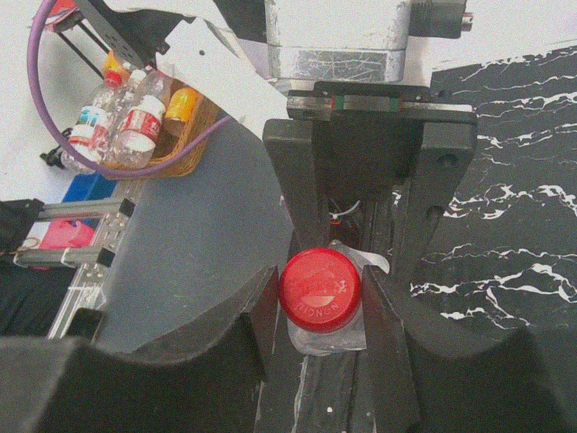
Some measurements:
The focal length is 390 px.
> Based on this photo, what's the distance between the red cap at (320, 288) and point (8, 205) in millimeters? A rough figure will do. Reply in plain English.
A straight line from the red cap at (320, 288) to point (8, 205) would be 1028 millimetres long.
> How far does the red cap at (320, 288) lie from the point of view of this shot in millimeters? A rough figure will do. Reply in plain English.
Seen from the camera, the red cap at (320, 288) lies at a depth of 141 millimetres.
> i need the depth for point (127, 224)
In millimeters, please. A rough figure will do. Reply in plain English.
From the lens, point (127, 224) is about 809 millimetres away.
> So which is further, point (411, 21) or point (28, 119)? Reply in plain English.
Between point (411, 21) and point (28, 119), the more distant from the lens is point (28, 119).
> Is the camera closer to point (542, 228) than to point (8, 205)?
yes
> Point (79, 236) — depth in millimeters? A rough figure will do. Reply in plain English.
From where the picture was taken, point (79, 236) is about 832 millimetres away.
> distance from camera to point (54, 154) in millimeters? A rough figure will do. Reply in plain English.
The photo places point (54, 154) at a depth of 2333 millimetres.
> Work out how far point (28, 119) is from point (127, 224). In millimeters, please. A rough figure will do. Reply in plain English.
The actual distance between point (28, 119) and point (127, 224) is close to 1890 millimetres.
